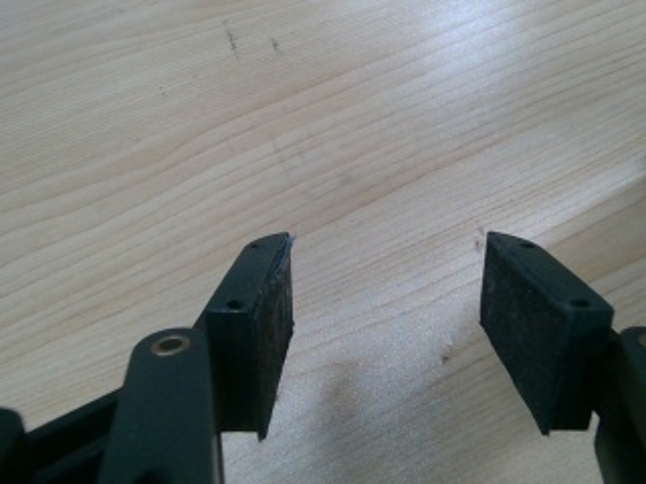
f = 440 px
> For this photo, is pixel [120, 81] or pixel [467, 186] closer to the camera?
pixel [467, 186]
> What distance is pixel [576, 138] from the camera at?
6.7 inches
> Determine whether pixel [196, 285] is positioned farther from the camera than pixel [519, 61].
no
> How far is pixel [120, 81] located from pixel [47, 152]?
2.1 inches
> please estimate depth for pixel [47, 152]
8.6 inches
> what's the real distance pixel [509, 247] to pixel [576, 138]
4.2 inches
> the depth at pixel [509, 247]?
3.7 inches
